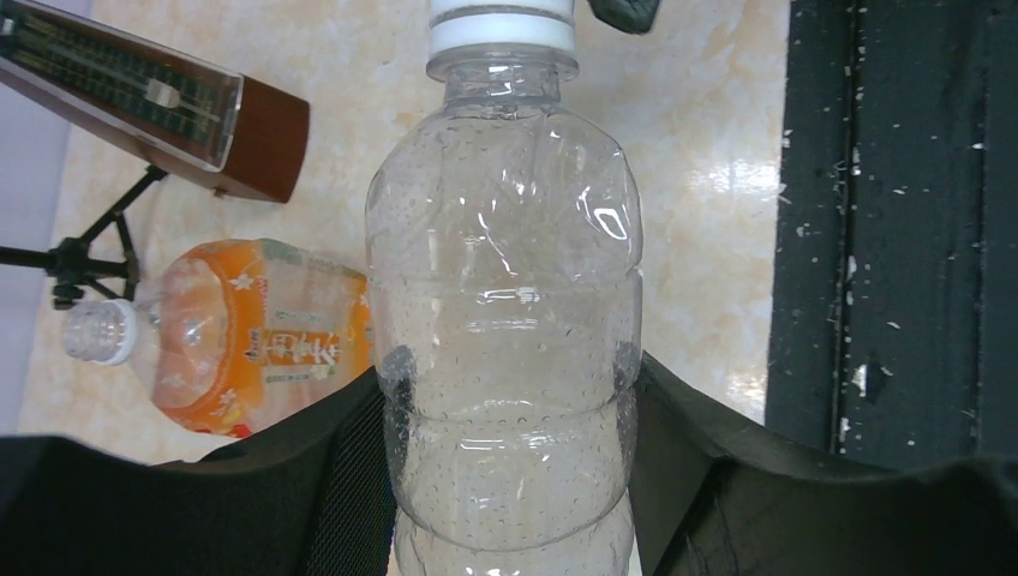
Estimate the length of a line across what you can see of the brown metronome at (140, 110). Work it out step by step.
True size ≈ 8.2 cm
Opposite edges: (126, 150), (164, 47)
Size in the image = √((164 − 126)² + (150 − 47)²) = 110 px
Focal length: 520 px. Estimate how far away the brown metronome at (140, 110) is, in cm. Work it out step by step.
Distance = focal length × true size / size in the image = 520 × 8.2 / 110 = 38.8 cm
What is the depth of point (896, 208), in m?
0.30
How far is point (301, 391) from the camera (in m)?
0.33
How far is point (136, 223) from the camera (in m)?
0.51
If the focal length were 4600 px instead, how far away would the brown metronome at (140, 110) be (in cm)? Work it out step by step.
Distance = focal length × true size / size in the image = 4600 × 8.2 / 110 = 342.9 cm
